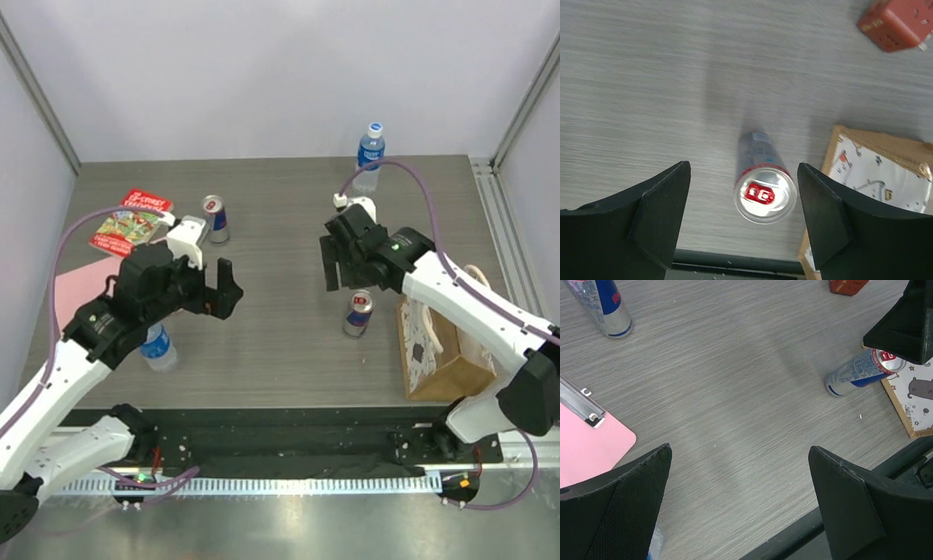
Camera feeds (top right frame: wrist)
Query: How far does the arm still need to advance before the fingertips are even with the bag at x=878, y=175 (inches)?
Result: 1.3 inches
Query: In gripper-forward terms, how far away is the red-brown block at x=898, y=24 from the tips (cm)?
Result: 15.8 centimeters
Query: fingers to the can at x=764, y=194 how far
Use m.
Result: 0.049 meters
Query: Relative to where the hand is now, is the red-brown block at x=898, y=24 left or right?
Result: right
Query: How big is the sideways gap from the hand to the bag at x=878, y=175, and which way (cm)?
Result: 13.1 centimeters to the right
